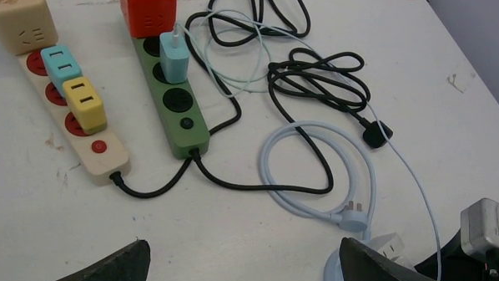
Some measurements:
**How long is a straight line from the fingertips to the red cube @ [147, 6]? Tell me briefly.**
364 millimetres in a straight line.

**What distance lies between the socket @ [178, 111] and the tips of the gripper? Tell me briefly.**
Around 290 millimetres to the socket @ [178, 111].

**Which way is the yellow plug @ [84, 102], left or right of the gripper jaws? Answer in a sentence.**
The answer is left.

**What depth does the camera see the beige cube @ [21, 18] at? Tell me briefly.**
Depth: 333 millimetres.

**Does the end effector have to travel left to line up with the beige cube @ [21, 18]? Write 1 for yes and 0 for no.**
1

**How far must the end effector move forward until its tips are level with the yellow plug @ [84, 102]? Tell me briefly.**
Approximately 197 millimetres.

